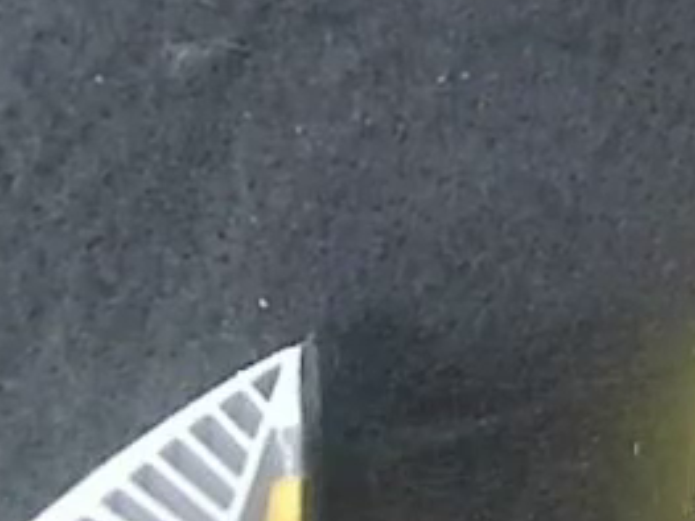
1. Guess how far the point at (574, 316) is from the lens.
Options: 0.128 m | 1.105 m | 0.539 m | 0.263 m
0.128 m
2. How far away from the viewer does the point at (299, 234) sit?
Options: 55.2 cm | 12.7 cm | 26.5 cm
12.7 cm
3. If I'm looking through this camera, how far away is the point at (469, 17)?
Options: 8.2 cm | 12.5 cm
12.5 cm
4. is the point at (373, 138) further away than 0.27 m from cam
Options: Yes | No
No
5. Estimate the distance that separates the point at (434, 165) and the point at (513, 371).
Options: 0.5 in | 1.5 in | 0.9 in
0.9 in
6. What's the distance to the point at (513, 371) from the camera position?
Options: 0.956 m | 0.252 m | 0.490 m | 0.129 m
0.129 m
